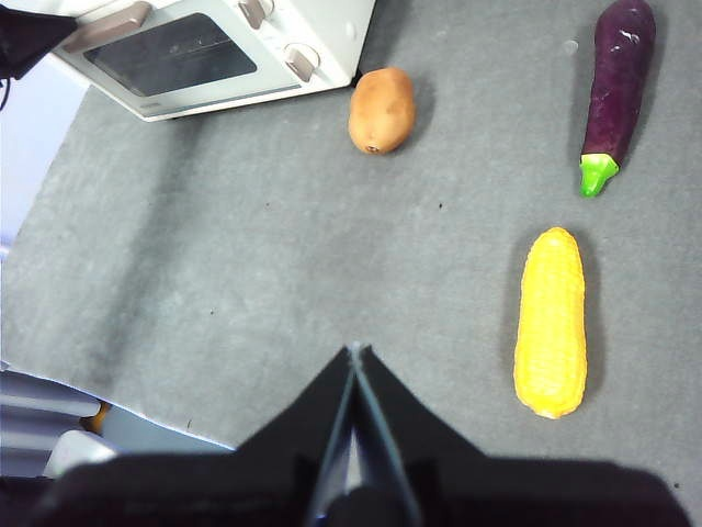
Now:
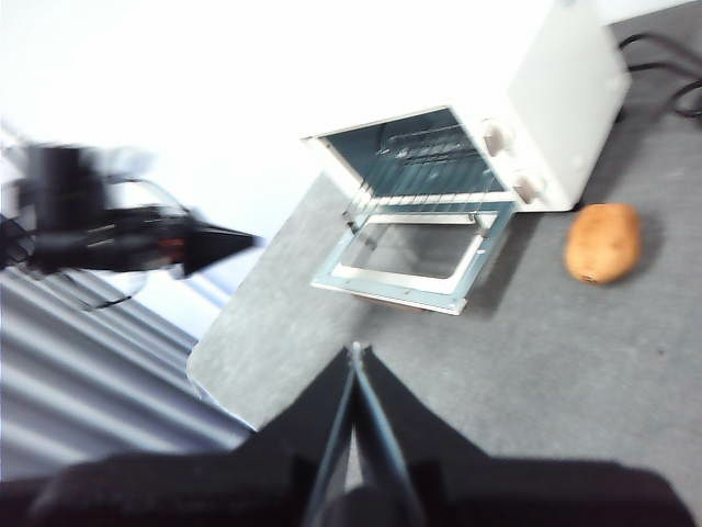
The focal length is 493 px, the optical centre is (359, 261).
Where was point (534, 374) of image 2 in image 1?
[338, 253]
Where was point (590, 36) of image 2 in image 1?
out of view
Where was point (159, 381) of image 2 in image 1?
out of view
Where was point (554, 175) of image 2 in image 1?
[325, 44]
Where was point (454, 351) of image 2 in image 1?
[263, 250]
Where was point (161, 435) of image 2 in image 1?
out of view
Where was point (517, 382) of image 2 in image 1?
[324, 264]
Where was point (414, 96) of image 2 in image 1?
out of view
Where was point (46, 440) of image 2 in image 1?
out of view
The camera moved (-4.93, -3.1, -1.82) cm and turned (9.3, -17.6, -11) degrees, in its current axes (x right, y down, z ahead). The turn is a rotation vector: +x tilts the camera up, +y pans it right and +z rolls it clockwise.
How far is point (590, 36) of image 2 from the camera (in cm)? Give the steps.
Match in image 1: out of view, so can't triangulate
Depth ≈ 52.9 cm
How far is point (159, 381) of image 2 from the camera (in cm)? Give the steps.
Match in image 1: out of view, so can't triangulate
Depth ≈ 157.4 cm
